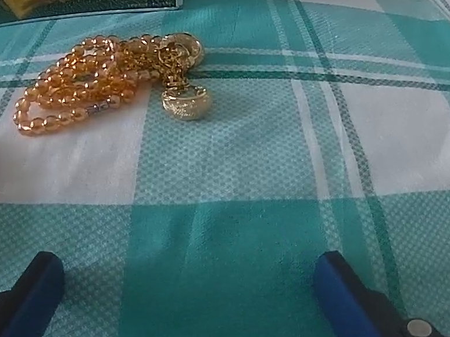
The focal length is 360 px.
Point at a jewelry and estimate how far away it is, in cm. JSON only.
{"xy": [100, 74], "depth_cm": 16.5}
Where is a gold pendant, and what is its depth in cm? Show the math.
Pixel: (191, 103)
Edges: (163, 106), (212, 100)
Size in the image = √((212 − 163)² + (106 − 100)²) = 49 px
Actual size ≈ 2.3 cm
Distance from the camera = focal length × actual size / size in the image = 360 × 2.3 / 49 = 16.9 cm
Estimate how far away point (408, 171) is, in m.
0.142
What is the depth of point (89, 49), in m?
0.182
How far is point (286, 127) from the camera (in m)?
0.160
